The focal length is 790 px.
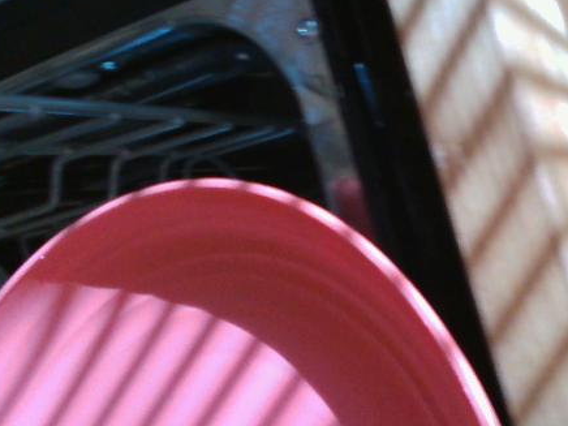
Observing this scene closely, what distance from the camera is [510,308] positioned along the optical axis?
0.592 feet

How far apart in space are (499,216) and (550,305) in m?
0.023

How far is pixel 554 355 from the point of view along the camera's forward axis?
0.581 ft

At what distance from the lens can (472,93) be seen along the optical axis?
0.592 ft

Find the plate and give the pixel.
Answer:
(228, 381)

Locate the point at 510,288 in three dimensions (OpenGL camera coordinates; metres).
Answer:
(0.052, -0.017, -0.180)

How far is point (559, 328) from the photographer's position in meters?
0.177

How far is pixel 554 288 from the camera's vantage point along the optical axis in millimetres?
176

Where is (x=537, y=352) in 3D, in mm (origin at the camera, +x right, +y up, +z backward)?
(57, -32, -178)

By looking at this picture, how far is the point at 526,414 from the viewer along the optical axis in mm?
179

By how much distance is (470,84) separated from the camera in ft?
0.592

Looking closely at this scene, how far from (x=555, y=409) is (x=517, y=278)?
0.030 metres

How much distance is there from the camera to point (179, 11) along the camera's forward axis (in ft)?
0.815

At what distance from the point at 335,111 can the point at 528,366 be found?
89mm
